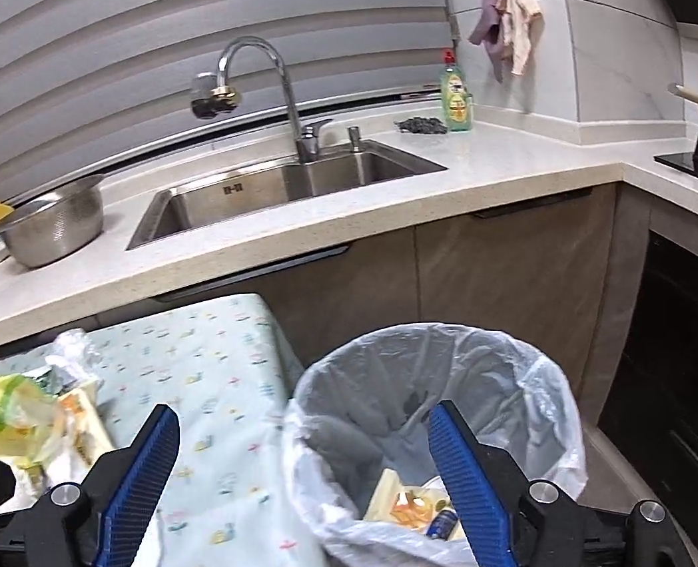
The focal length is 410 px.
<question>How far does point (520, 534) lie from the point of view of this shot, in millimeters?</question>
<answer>68 millimeters.</answer>
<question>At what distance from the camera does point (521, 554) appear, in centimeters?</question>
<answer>6.3 centimeters.</answer>
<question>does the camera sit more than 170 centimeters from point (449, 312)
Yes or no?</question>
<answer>No.</answer>
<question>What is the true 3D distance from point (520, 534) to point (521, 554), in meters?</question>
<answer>0.006 meters.</answer>
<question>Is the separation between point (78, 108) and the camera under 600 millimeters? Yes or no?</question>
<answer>No.</answer>
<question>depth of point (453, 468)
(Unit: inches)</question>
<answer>3.9 inches.</answer>
